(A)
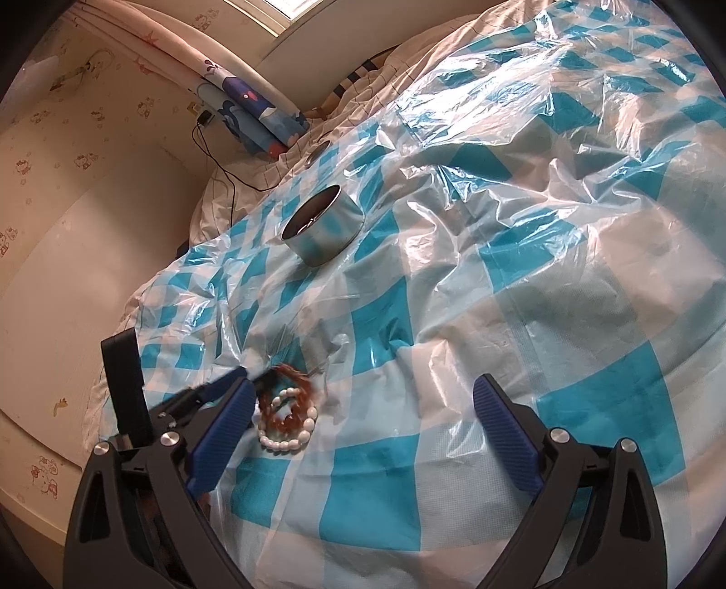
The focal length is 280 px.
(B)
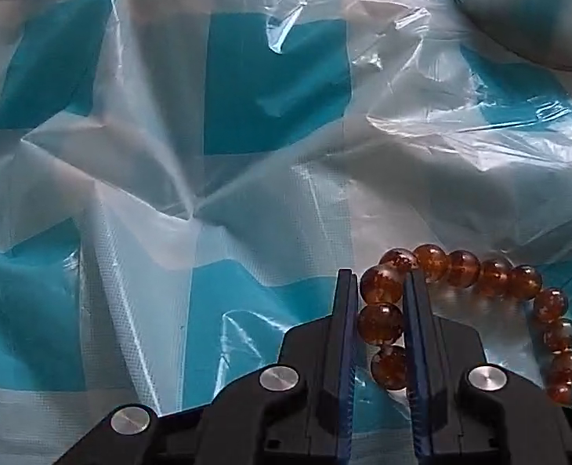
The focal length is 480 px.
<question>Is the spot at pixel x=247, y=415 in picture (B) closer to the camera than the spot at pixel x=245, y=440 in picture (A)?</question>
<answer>yes</answer>
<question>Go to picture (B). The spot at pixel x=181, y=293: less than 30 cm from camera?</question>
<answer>yes</answer>
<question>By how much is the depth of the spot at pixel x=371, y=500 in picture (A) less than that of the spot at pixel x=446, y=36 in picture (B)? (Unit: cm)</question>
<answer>8.5 cm</answer>
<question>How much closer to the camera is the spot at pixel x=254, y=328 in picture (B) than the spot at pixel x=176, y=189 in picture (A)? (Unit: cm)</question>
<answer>85.9 cm</answer>
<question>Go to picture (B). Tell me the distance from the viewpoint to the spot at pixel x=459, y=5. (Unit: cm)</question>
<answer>21.4 cm</answer>
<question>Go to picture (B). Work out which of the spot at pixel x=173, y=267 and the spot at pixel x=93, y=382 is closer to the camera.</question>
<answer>the spot at pixel x=93, y=382</answer>
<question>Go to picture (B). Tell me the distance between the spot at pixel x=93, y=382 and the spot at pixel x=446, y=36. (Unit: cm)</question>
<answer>18.9 cm</answer>
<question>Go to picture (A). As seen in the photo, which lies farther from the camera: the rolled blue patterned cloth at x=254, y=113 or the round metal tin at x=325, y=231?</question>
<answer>the rolled blue patterned cloth</answer>
